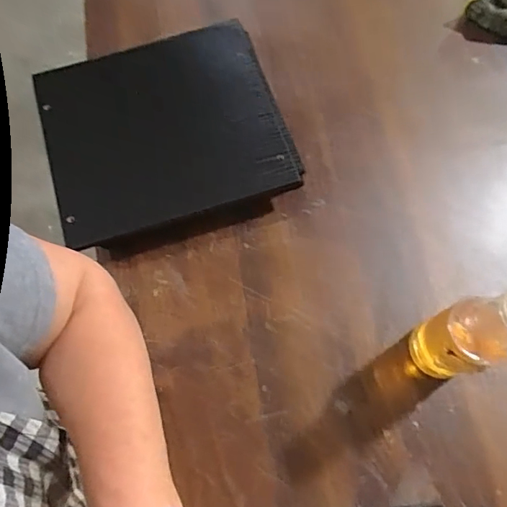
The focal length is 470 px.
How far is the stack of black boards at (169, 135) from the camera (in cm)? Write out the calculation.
Opposite edges: (49, 167), (276, 104)
Actual span ≈ 30.3 cm
Span in the image = √((276 - 49)² + (167 - 104)²) = 236 px
Distance = focal length × actual span / span in the image = 470 × 30.3 / 236 = 60.3 cm
